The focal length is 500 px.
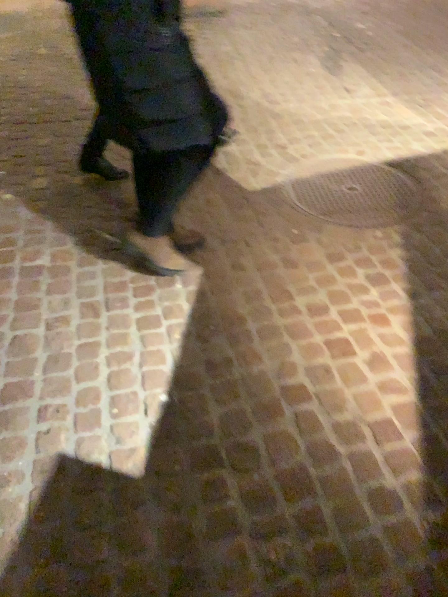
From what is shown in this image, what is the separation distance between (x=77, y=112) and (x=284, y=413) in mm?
2592

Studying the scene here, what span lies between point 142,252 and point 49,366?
66 centimetres

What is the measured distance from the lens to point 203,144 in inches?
63.5

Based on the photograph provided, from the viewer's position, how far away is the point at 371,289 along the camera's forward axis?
2.06 meters

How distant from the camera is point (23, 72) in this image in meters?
3.74

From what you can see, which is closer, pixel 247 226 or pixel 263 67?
pixel 247 226

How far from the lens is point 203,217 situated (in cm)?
242

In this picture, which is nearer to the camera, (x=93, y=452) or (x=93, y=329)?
(x=93, y=452)

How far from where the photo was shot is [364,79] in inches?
154

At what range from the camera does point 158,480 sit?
4.65 ft

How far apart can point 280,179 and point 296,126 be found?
733 mm

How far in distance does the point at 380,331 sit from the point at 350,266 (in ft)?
1.32

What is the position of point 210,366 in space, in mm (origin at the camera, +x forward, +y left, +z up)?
(1735, 45, -258)

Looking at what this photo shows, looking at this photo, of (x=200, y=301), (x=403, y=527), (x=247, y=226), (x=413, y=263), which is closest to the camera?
(x=403, y=527)

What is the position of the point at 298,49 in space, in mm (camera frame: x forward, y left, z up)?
(4324, -657, 2111)

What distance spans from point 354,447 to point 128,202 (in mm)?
1602

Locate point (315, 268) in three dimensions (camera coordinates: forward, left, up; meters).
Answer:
(2.15, -0.40, 0.10)

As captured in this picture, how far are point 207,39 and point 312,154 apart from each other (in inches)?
79.0

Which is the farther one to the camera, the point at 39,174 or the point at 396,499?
the point at 39,174

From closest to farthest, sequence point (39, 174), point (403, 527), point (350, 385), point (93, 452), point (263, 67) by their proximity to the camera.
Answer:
1. point (403, 527)
2. point (93, 452)
3. point (350, 385)
4. point (39, 174)
5. point (263, 67)

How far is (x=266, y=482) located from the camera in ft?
4.63

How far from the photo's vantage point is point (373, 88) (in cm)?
380

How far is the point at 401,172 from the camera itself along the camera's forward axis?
9.41 feet
